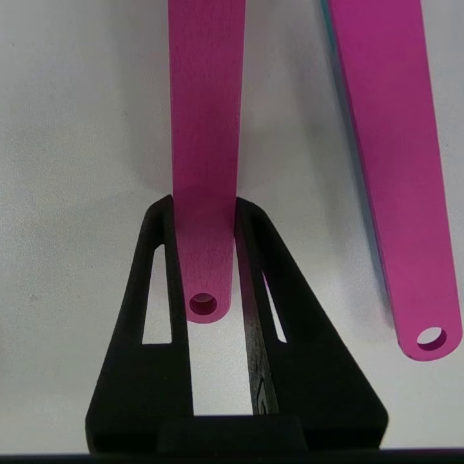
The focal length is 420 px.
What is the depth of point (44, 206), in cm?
13.3
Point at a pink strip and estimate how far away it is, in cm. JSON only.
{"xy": [378, 26], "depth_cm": 10.2}
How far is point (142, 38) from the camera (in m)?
0.113
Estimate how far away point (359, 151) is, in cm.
11.6
